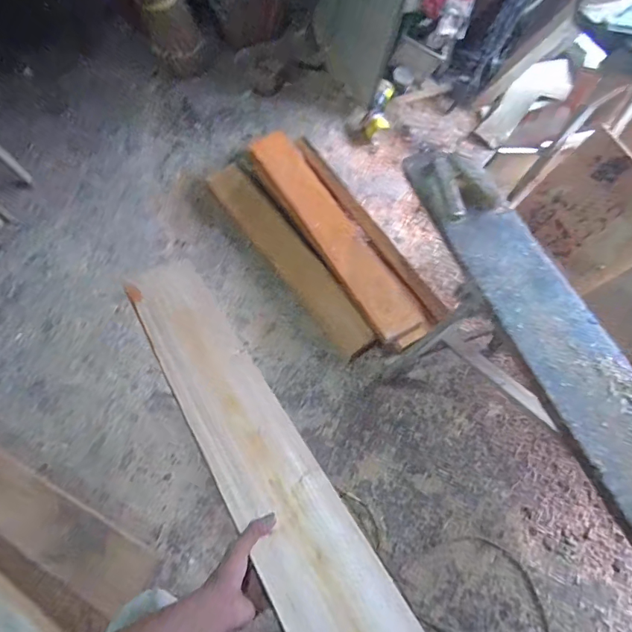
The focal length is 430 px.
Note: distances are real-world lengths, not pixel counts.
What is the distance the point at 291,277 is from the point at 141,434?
0.786 m

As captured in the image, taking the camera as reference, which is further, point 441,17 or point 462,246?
point 441,17

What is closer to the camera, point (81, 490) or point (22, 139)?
point (81, 490)

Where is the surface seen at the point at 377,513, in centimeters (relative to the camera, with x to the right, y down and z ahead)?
(19.4, 62.3, 134.2)

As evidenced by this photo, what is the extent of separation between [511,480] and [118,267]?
1.634 meters

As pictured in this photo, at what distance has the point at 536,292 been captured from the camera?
0.990 m

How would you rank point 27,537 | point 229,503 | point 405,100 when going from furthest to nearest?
point 405,100, point 27,537, point 229,503

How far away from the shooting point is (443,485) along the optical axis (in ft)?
4.530

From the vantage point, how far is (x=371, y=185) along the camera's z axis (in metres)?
1.958

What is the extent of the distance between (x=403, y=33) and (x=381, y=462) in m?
1.886

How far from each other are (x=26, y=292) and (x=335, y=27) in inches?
76.00

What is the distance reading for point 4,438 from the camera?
1474 millimetres

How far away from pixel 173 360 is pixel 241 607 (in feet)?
1.459

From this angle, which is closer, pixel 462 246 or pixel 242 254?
pixel 462 246

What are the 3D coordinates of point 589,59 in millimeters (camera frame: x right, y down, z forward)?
(1241, -1163, 1930)

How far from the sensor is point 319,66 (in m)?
2.264

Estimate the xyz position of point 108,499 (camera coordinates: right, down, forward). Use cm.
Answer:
(-65.2, 57.7, 133.7)

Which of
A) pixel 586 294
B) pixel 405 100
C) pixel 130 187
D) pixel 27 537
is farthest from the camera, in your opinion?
pixel 405 100

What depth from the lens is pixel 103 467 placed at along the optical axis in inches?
53.61

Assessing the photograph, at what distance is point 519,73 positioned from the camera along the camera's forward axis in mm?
1963

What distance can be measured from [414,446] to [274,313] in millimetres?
710

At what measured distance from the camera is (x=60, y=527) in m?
1.298

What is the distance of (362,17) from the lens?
84.52 inches
